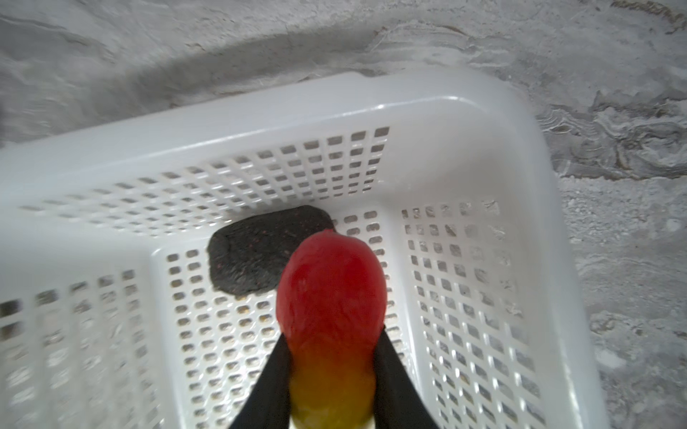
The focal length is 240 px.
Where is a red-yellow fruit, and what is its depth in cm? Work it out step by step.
Position in the image: (331, 283)
Opposite edges: (280, 329), (382, 329)
Apparent size = 382 - 280 = 102 px
Physical size ≈ 3.6 cm
Depth = focal length · physical size / apparent size = 240 · 3.6 / 102 = 8.5 cm
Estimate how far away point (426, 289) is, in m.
0.162
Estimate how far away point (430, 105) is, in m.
0.091
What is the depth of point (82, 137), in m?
0.089
